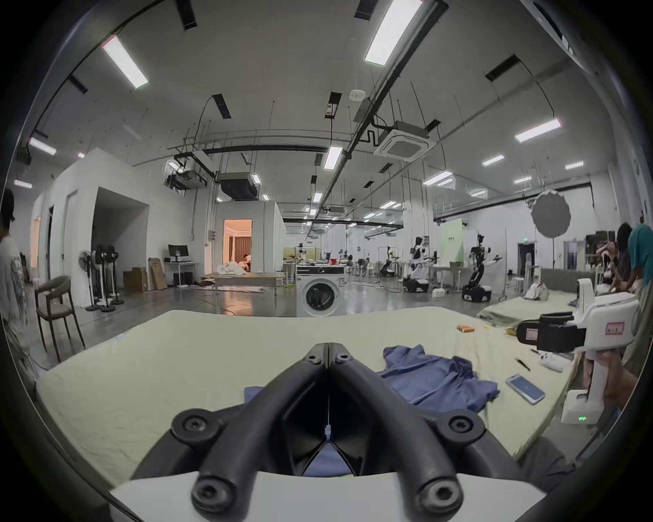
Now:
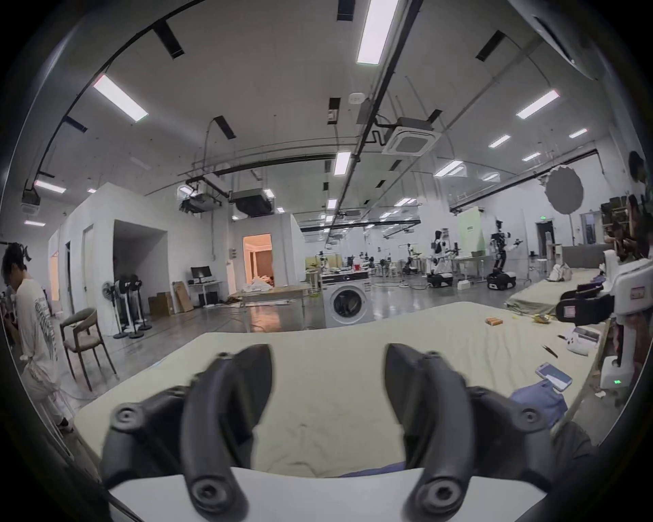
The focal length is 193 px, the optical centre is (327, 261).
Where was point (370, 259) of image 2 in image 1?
[349, 257]
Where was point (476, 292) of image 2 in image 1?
[450, 301]
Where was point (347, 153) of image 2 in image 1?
[339, 148]
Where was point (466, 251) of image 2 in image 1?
[444, 260]
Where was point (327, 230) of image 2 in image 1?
[309, 224]
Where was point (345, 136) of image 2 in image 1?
[340, 131]
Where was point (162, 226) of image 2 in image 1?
[145, 199]
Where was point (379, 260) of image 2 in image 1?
[357, 259]
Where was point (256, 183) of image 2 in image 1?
[244, 167]
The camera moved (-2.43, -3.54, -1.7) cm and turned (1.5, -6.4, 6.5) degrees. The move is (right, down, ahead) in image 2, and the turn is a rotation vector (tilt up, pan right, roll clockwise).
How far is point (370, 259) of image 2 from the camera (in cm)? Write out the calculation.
Same point in image 1: (349, 257)
Lens distortion: small
Corrected for the turn = (349, 257) rotated by (-1.5, 6.4, -6.5) degrees = (371, 258)
Parallax in x = 371 - 370 = 1 px, too small to triangulate
Depth: about 868.9 cm
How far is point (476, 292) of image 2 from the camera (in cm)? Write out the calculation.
Same point in image 1: (450, 301)
Lens distortion: too large to triangulate
Depth: about 341.8 cm
